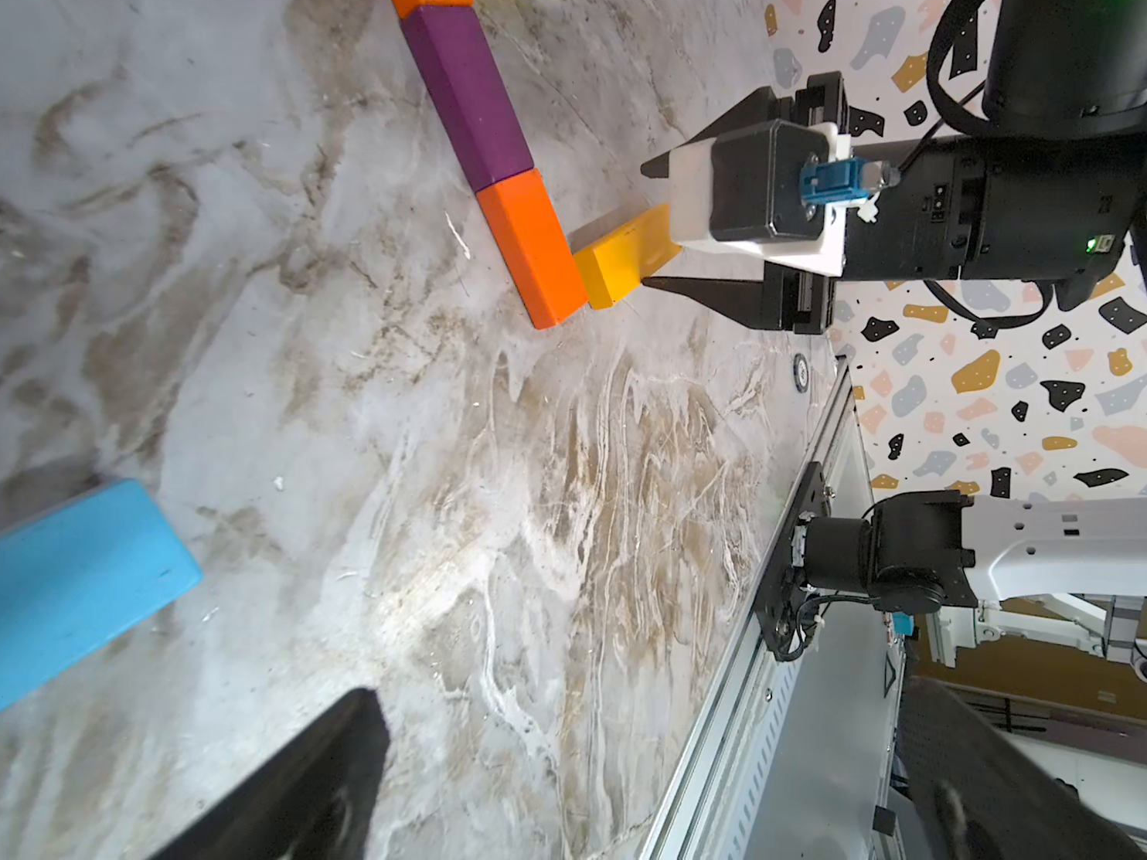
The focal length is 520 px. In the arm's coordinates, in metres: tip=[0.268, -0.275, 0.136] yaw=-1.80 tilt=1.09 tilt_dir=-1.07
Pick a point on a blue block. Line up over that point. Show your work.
Blue block: pixel (32, 599)
Going straight down, the gripper lands at: (325, 624)
Gap right in the image ≈ -0.066 m
Gap up in the image ≈ 0.018 m
Image right, in the arm's axes = (cos(yaw), sin(yaw)) = (cos(-1.80), sin(-1.80)) = (-0.227, -0.974)
Image up, in the arm's axes = (-sin(yaw), cos(yaw)) = (0.974, -0.227)
Move = gap right × image right + gap up × image up = -0.066 × (-0.227, -0.974) + 0.018 × (0.974, -0.227) = (0.033, 0.060) m
New position = tip + move = (0.268, -0.275) + (0.033, 0.060) = (0.301, -0.215) m
Distance to move = √(0.033² + 0.060²) = 0.068 m
Lined up already (within 0.02 m)? 0.068 ≥ 0.02, so no
